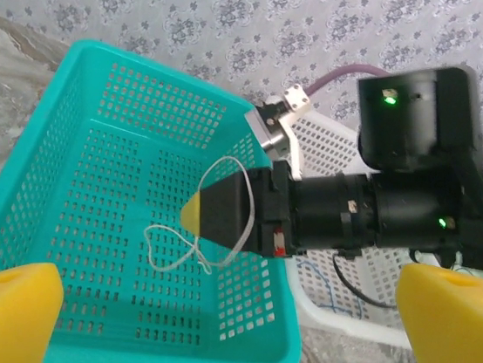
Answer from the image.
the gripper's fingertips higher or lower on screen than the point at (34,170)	lower
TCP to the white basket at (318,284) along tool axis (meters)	0.277
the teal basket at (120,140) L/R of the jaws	left
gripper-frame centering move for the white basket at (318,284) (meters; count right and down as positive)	[+0.126, +0.291]
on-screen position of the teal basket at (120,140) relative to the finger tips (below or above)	above
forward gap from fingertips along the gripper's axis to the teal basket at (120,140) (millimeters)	364
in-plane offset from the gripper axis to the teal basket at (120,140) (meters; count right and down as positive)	[-0.147, +0.114]
